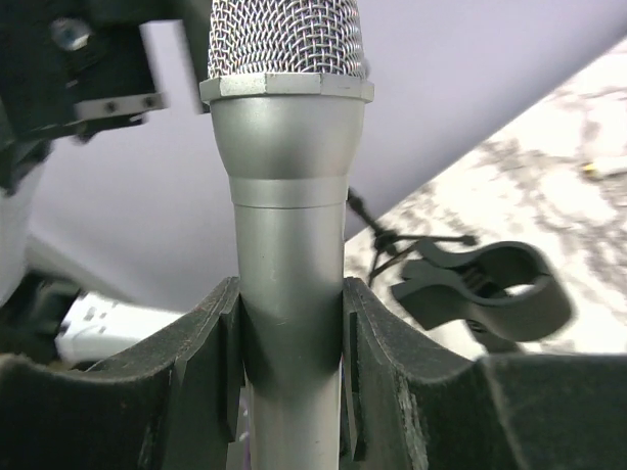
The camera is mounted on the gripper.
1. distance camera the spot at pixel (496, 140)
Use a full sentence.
From where the picture was taken, the spot at pixel (496, 140) is about 65.7 centimeters away.
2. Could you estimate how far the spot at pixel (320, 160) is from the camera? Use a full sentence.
In this image, the depth of the spot at pixel (320, 160) is roughly 10.7 centimeters.
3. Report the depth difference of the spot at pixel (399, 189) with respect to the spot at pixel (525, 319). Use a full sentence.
Depth-wise, the spot at pixel (399, 189) exceeds the spot at pixel (525, 319) by 54.6 centimeters.
